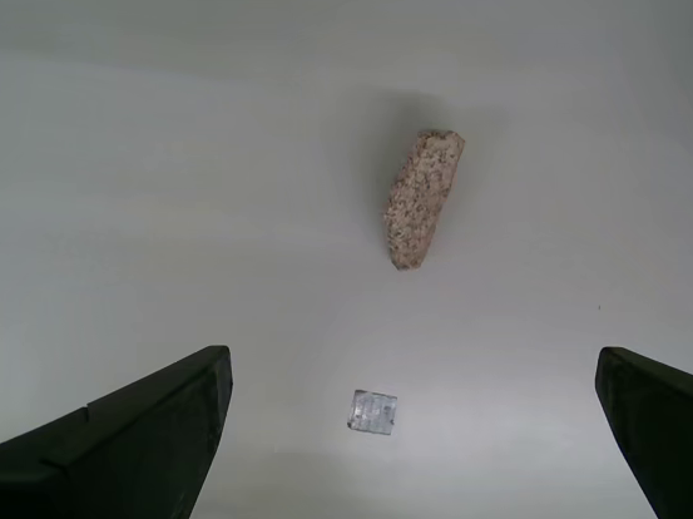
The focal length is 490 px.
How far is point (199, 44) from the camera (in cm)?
23.4
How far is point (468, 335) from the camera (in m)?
0.270
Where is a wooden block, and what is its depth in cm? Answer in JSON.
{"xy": [422, 184], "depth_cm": 21.8}
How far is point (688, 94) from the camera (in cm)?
24.7
